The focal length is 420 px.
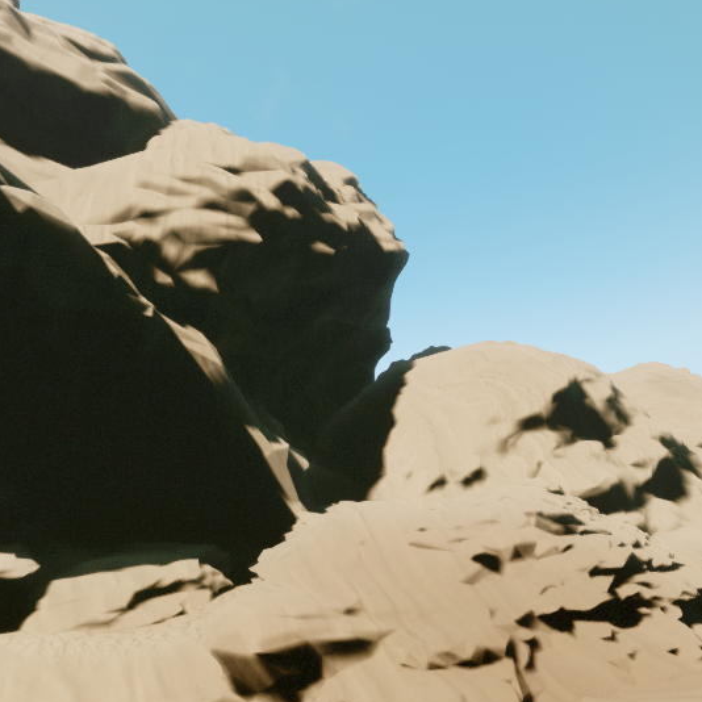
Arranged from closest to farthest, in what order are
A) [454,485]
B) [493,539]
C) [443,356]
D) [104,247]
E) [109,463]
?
[493,539], [109,463], [104,247], [454,485], [443,356]

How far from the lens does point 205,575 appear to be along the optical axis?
43.9ft

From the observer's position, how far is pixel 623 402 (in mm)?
29453

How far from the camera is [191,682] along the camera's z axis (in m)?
8.66

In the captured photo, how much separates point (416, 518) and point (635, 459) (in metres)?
18.1

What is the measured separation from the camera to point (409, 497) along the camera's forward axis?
2285cm

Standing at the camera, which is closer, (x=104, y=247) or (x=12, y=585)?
(x=12, y=585)

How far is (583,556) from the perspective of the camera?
1437 centimetres

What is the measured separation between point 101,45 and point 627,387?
64.6 metres

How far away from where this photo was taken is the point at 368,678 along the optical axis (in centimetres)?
952

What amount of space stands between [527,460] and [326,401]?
1456cm

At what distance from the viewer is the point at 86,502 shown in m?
15.2

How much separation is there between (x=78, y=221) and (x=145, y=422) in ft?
37.5

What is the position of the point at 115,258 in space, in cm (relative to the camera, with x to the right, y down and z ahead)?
(-1106, -439, 1961)

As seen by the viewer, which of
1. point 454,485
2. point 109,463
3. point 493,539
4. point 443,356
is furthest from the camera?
point 443,356

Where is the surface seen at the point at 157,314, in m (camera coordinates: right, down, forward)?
(-8.60, -1.65, 18.69)

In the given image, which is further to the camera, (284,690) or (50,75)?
(50,75)

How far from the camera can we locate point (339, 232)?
112ft

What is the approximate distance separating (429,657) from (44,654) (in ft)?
27.4

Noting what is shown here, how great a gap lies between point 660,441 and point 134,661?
103 feet

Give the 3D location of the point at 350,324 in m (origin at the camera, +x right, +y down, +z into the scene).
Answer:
(-0.03, -2.38, 35.86)

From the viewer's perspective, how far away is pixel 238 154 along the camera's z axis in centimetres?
3071

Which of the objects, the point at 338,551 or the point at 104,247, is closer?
the point at 338,551
